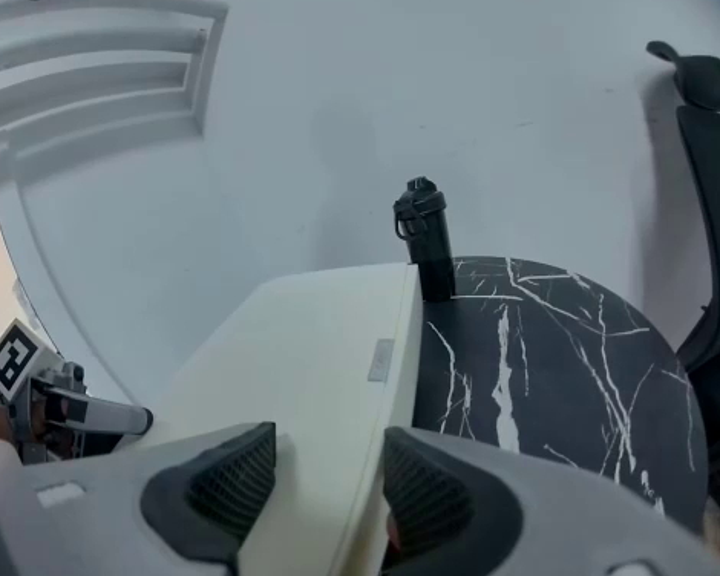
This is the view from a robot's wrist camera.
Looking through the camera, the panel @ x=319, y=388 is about 129 mm away.
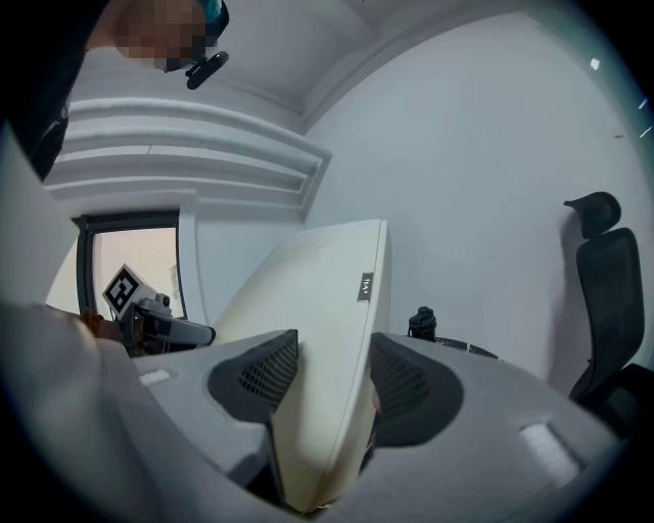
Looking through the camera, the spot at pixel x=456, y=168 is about 603 mm away.
